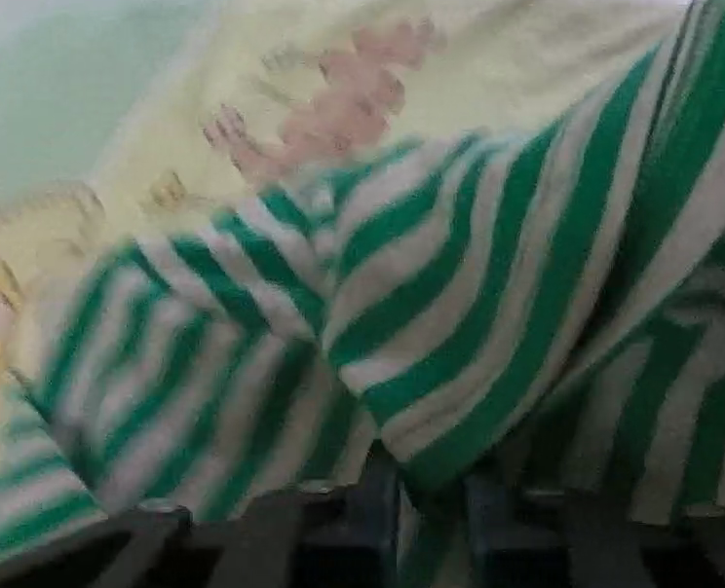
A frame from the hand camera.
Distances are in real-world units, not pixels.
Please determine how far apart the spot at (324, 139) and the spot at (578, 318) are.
Just about 163 millimeters.
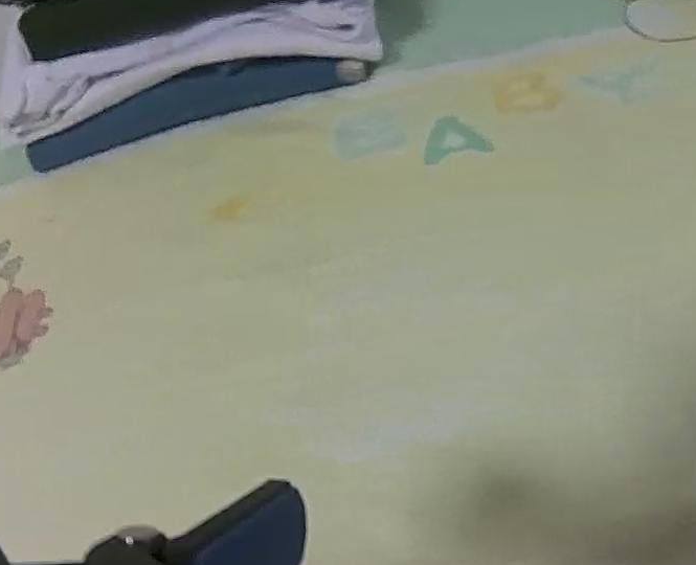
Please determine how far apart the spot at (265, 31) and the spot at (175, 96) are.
Just about 66 millimeters.
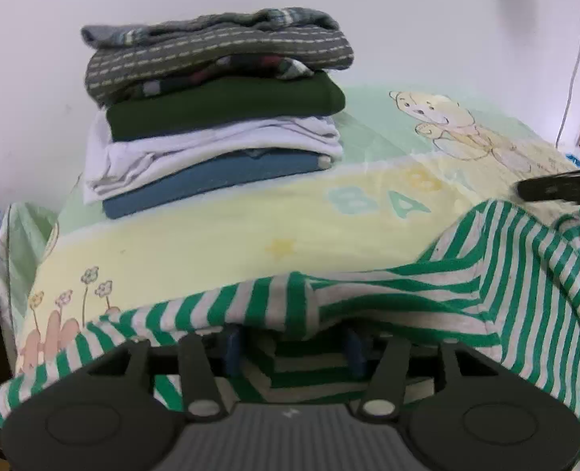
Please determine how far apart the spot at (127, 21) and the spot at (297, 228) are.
Just about 368 millimeters.
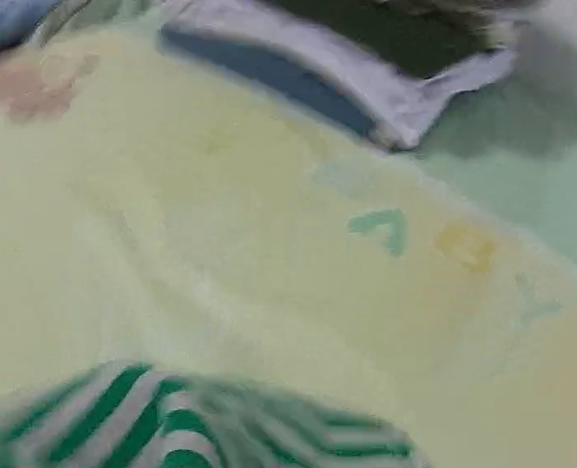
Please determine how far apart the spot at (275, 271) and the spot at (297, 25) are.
Just about 195 millimeters.
